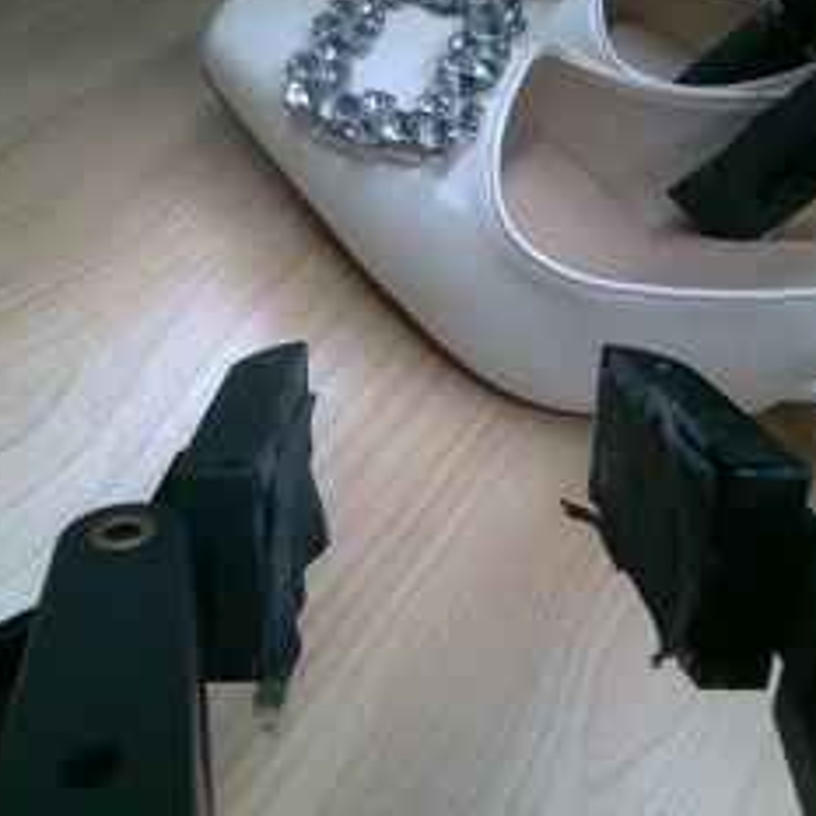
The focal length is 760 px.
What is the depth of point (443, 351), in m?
0.183
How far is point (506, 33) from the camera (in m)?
0.165
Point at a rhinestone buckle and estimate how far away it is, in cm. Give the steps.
Position in the image: (358, 120)
Edge pixels: (317, 17), (478, 95)
Span in the image = sqrt((478 - 317)^2 + (95 - 17)^2) = 179 px
Actual span: about 3.9 cm
Depth = focal length * actual span / span in the image = 760 * 3.9 / 179 = 16.6 cm
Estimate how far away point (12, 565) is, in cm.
13.3
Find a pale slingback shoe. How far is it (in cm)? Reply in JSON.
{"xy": [551, 215], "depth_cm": 19.9}
